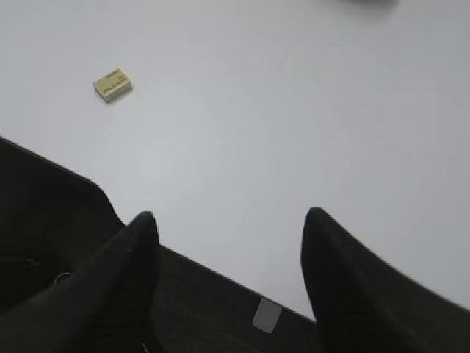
The eraser seen at (114, 84) has a width of 3 cm.
The camera sees the eraser seen at (114, 84) at a depth of 36 cm.
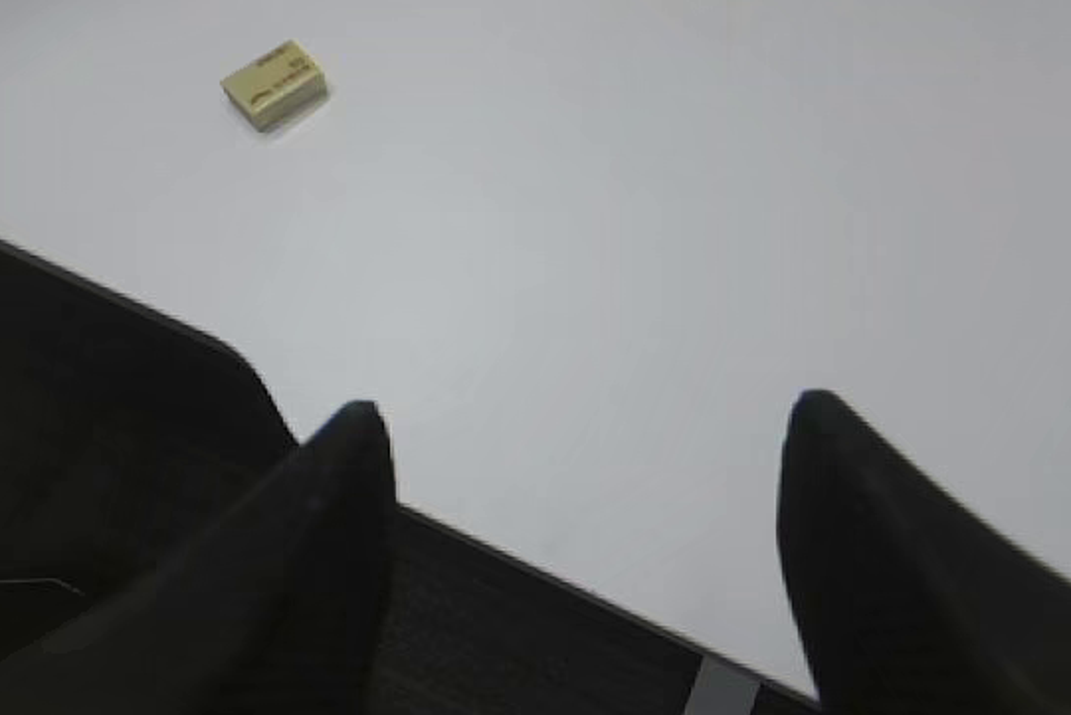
The camera sees the eraser at a depth of 37 cm.
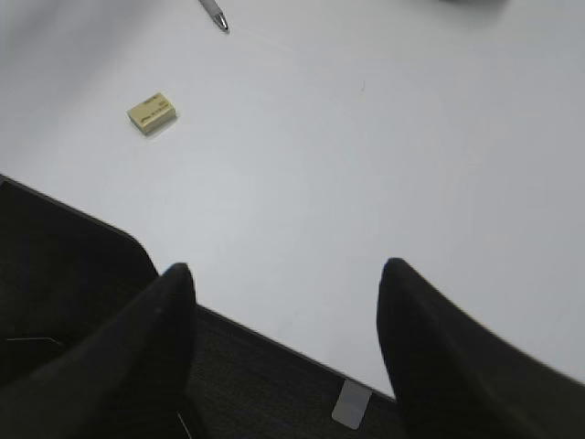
The camera sees the eraser at a depth of 36 cm.
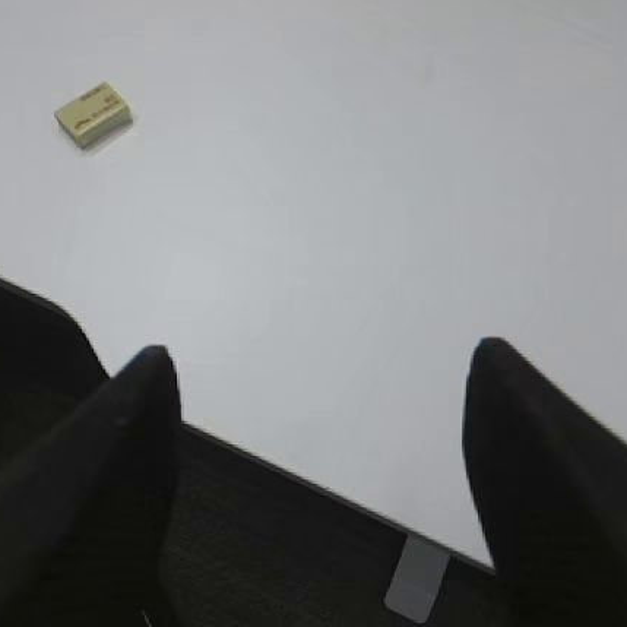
The camera sees the eraser at a depth of 37 cm.
